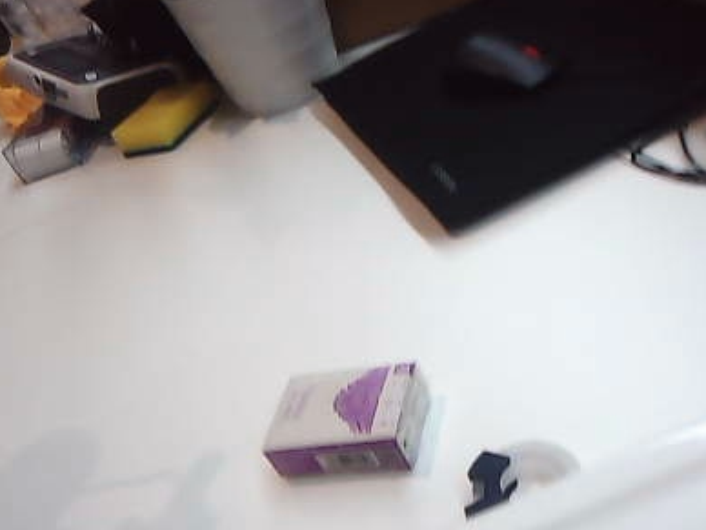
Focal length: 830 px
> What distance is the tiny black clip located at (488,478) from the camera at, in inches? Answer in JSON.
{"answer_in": 14.2}
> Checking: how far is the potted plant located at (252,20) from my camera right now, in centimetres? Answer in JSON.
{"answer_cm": 84.1}
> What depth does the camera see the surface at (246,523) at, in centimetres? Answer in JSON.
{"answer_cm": 42.1}
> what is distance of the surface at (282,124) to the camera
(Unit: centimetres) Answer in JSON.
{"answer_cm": 86.3}
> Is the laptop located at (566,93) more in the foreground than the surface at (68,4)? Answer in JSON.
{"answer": true}
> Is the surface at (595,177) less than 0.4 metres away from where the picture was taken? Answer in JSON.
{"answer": false}
